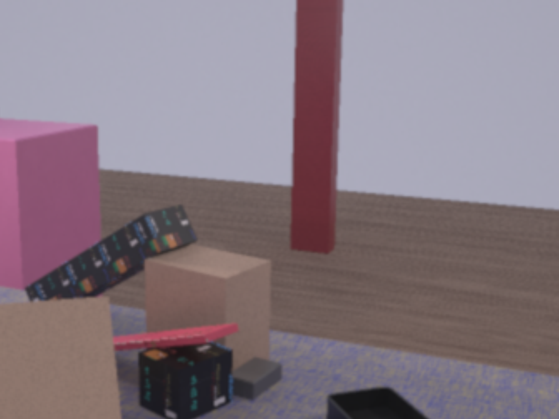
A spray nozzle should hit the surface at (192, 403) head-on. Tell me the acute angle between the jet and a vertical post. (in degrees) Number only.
90

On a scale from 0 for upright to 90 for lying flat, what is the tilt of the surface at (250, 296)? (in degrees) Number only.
0

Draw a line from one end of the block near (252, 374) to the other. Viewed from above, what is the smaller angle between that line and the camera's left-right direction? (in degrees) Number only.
61

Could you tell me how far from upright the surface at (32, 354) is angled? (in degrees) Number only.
56

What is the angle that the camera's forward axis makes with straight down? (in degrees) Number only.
78

